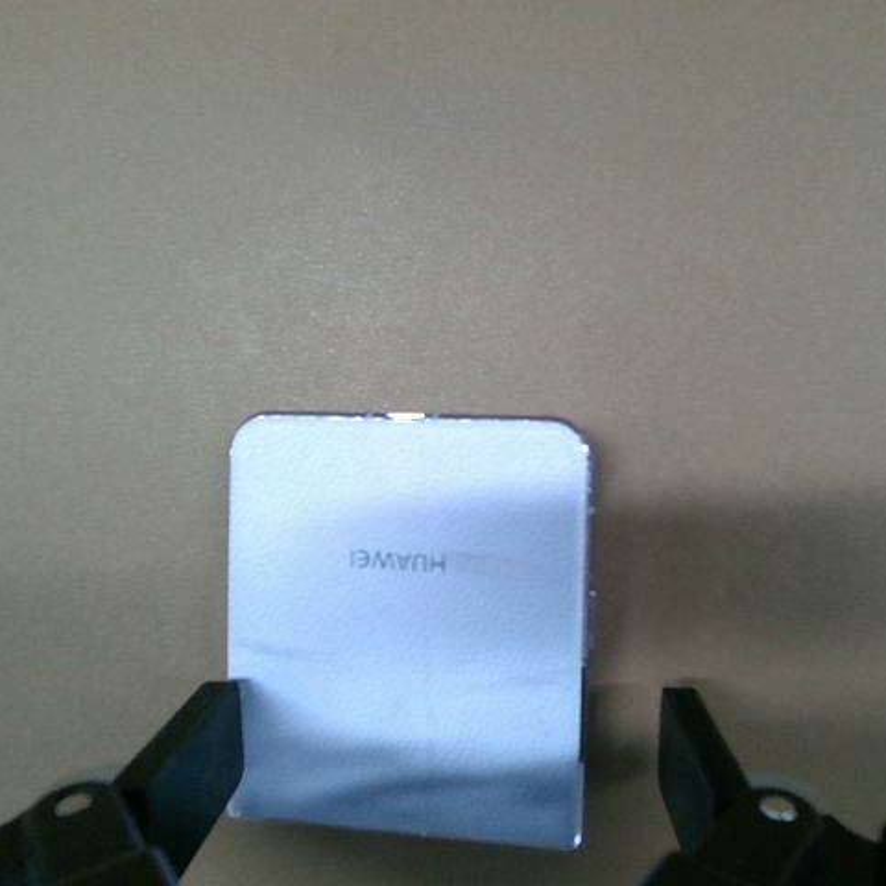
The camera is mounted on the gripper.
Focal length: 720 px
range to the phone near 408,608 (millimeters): 140
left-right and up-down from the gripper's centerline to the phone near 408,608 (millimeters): left by 8; up by 30
